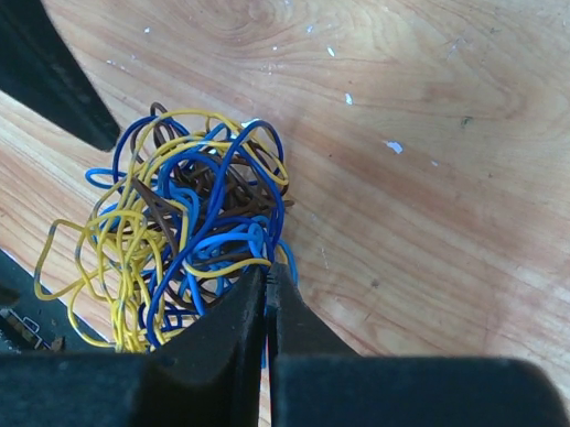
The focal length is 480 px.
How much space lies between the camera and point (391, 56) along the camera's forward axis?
0.176 metres

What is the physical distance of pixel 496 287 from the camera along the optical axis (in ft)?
0.511

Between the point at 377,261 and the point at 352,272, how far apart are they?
0.034 feet

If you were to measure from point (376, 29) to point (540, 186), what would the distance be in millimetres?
82

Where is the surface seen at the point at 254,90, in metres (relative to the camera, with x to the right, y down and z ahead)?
(-0.013, -0.051, 0.199)

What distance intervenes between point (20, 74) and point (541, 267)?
16.0cm

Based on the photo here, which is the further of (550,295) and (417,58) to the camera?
(417,58)

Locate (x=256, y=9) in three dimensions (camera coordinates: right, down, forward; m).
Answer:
(-0.012, -0.087, 0.201)

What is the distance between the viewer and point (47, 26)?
0.107 m

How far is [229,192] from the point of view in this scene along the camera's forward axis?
150mm

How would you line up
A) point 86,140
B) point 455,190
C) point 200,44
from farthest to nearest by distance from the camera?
point 200,44, point 455,190, point 86,140

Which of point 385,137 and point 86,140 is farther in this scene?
point 385,137

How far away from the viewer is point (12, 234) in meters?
0.256

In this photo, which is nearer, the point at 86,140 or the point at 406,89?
the point at 86,140

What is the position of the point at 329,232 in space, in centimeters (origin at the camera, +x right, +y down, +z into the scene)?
(1.7, 0.7, 18.1)

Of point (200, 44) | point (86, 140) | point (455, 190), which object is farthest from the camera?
point (200, 44)

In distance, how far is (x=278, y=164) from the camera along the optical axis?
0.185 m

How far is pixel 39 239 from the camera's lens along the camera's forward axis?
0.810ft

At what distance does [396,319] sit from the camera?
169 millimetres

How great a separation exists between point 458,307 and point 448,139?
0.192ft

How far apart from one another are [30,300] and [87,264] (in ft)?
0.227

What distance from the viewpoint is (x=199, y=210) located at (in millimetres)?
143
